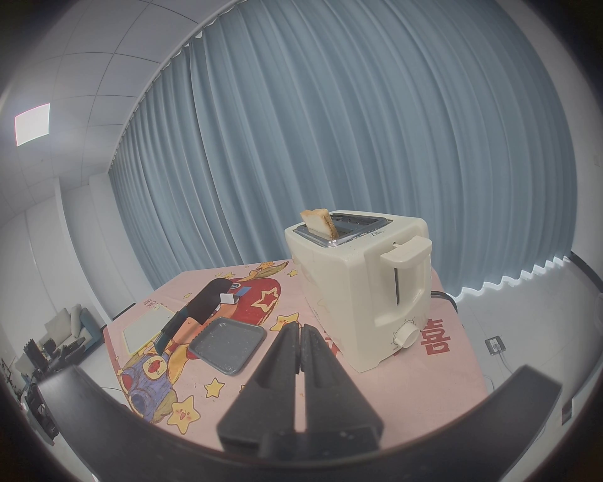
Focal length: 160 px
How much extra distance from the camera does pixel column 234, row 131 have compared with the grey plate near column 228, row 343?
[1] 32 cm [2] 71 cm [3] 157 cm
2
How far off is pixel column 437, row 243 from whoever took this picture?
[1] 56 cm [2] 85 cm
2
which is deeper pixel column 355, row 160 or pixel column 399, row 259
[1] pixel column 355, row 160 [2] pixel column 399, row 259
1
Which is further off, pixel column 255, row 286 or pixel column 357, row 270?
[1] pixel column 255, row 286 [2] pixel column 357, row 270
1
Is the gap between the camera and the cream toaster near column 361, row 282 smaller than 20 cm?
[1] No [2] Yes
2
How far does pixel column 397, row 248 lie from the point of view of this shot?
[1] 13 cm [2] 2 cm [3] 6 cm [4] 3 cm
1
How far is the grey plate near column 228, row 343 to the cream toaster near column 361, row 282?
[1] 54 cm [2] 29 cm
2
